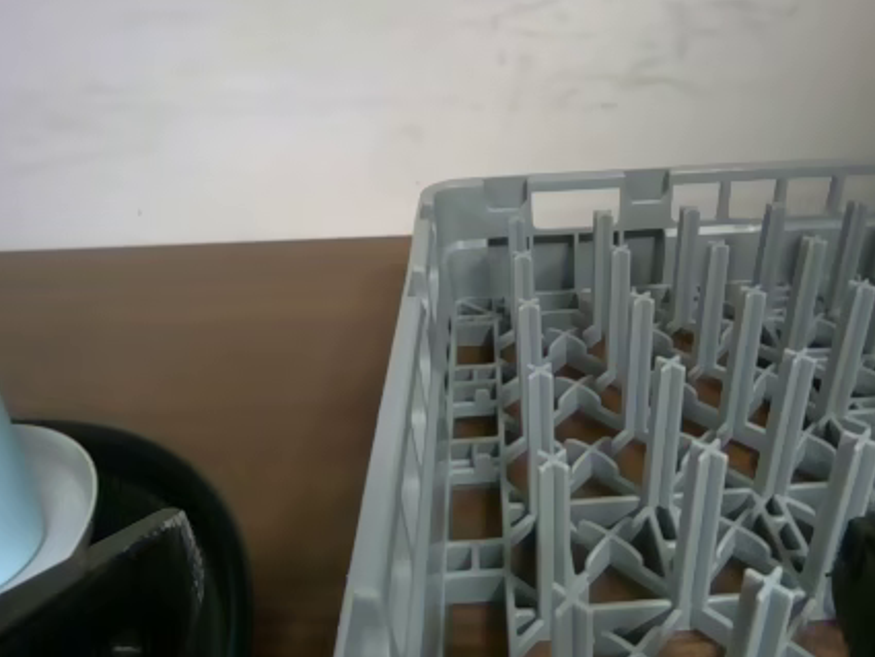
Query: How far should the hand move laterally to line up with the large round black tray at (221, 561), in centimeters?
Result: left by 12.8 centimeters
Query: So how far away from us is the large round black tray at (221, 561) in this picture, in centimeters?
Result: approximately 28.9 centimeters
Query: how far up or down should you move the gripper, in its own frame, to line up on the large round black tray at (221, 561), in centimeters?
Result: down by 15.1 centimeters
